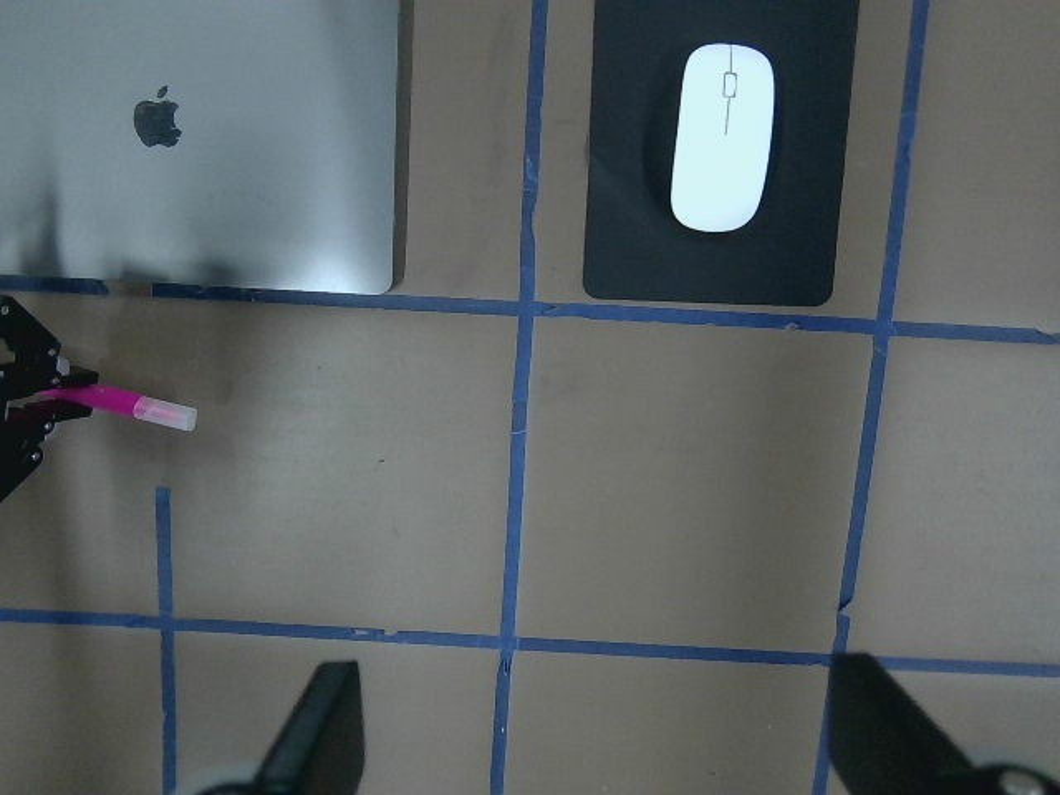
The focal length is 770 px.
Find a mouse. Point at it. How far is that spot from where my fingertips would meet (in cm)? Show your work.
Where the fingertips would meet: at (590, 674), depth ~ 16.0 cm
Mouse: at (722, 141), depth ~ 47.4 cm
Forward = object depth - fingertip depth = 47.4 - 16.0 = 31.4 cm
Right of the fingertips ~ 10.5 cm
Down from the fingertips ~ -21.5 cm
Distance = sqrt(forward**2 + right**2 + down**2) = sqrt(31.4**2 + 10.5**2 + (-21.5)**2) = 39.5 cm
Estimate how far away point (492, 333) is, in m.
0.52
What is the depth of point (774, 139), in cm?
49.4
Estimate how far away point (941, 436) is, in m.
0.53
